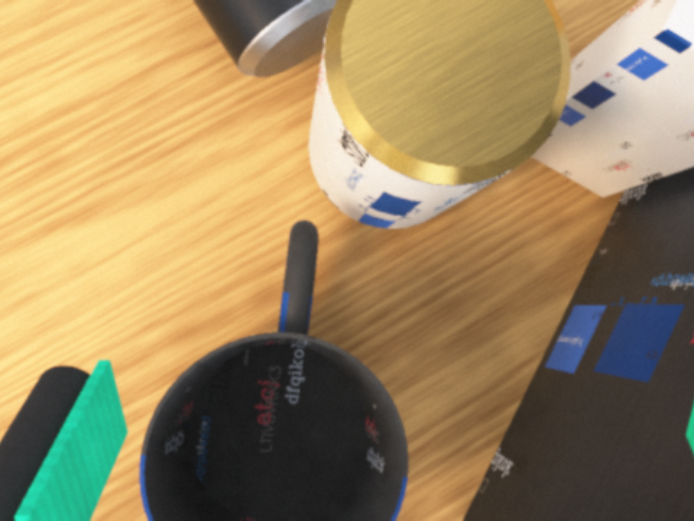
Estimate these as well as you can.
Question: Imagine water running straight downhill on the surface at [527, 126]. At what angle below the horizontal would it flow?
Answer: 1 degree

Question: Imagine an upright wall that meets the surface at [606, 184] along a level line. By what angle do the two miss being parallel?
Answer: 0 degrees

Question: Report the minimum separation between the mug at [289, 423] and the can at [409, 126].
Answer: 15 mm

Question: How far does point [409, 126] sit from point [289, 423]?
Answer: 151 mm

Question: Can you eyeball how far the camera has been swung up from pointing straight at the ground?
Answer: 6 degrees

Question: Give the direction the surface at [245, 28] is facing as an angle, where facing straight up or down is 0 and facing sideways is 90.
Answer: 46 degrees

